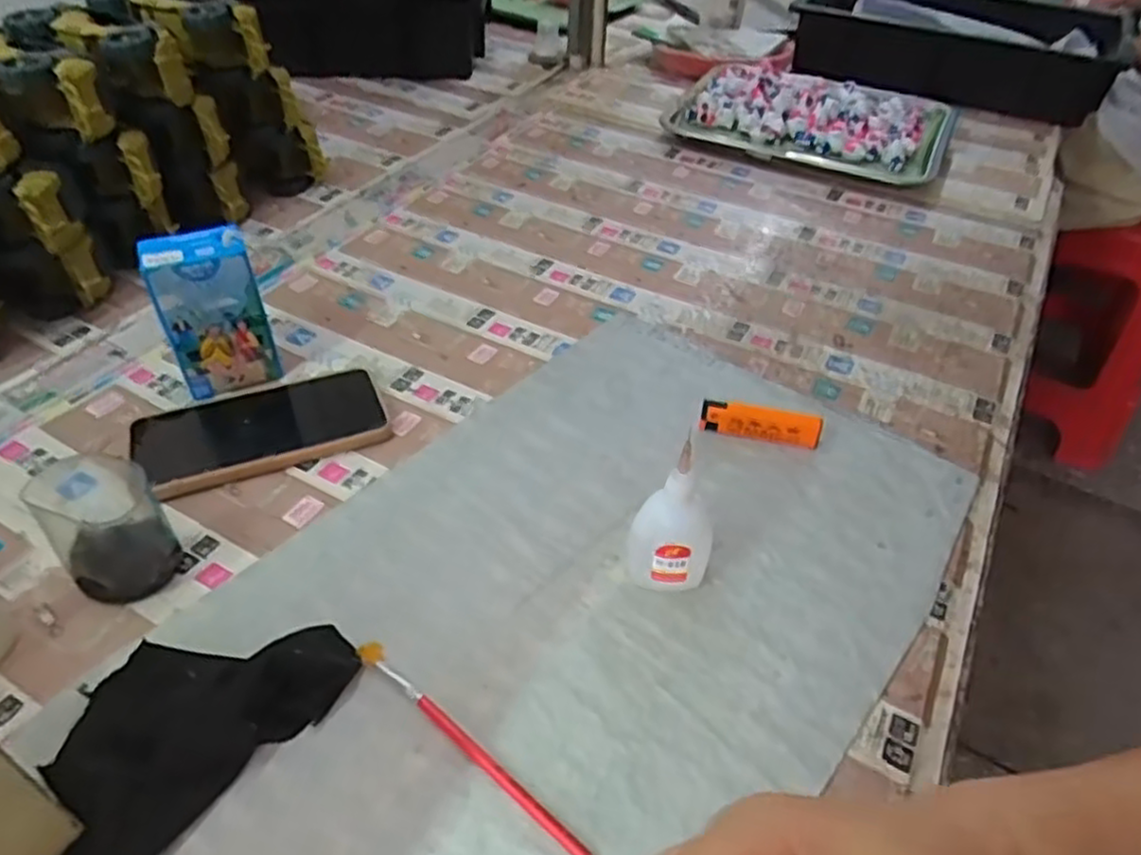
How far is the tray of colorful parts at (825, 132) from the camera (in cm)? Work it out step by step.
Endpoints: (683, 95), (947, 149)
Real size ≈ 31.8 cm
Size in the image = √((947 − 683)² + (149 − 95)²) = 269 px
Focal length ≈ 740 px
Distance = focal length × real size ÷ size in the image = 740 × 31.8 ÷ 269 = 87.5 cm
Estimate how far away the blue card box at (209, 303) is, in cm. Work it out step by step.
Endpoints: (184, 233), (233, 391)
Real size ≈ 11.5 cm
Size in the image = √((233 − 184)² + (391 − 233)²) = 165 px
Distance = focal length × real size ÷ size in the image = 740 × 11.5 ÷ 165 = 51.6 cm
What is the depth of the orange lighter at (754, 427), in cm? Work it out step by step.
Endpoints: (700, 414), (821, 434)
Real size ≈ 8.4 cm
Size in the image = √((821 − 700)² + (434 − 414)²) = 123 px
Distance = focal length × real size ÷ size in the image = 740 × 8.4 ÷ 123 = 50.5 cm
